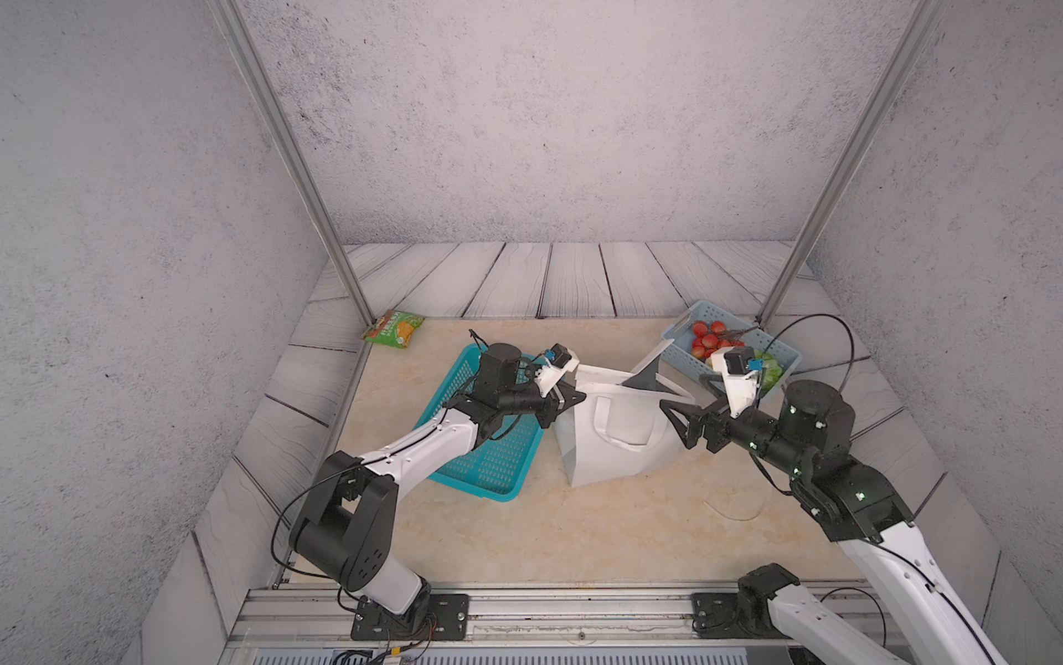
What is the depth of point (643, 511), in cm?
87.4
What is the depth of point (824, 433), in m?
0.465
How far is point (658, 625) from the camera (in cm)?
74.0
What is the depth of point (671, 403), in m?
0.617
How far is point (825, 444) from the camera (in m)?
0.470
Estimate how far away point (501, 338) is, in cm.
120.8
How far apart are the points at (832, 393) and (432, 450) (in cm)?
48.9
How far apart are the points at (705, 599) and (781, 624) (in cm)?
16.2
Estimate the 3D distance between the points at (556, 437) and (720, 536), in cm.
38.9
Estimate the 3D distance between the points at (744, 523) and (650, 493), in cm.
19.3
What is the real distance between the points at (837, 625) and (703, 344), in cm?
68.0
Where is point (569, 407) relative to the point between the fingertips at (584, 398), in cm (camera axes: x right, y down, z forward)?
-3.1, 1.4, -1.7
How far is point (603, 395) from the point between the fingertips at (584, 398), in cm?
3.9
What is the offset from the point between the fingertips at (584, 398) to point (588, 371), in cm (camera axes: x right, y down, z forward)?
0.2, -5.4, -3.8
